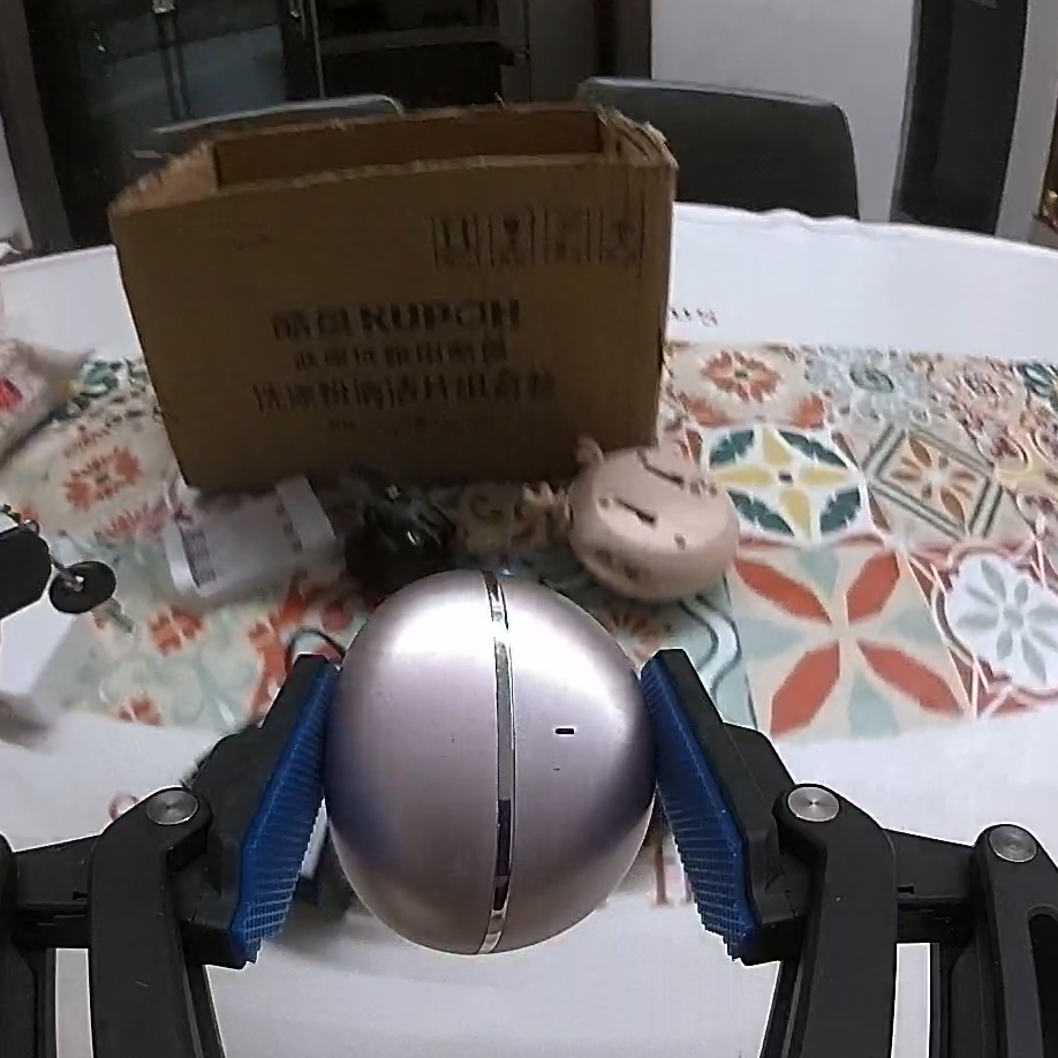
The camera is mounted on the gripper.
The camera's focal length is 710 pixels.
the beige round gadget seen at 651,539 depth estimate	26 cm
gripper opening for the beige round gadget seen at 651,539	7 cm
the silver egg-shaped gadget seen at 489,748 depth (from camera)	9 cm
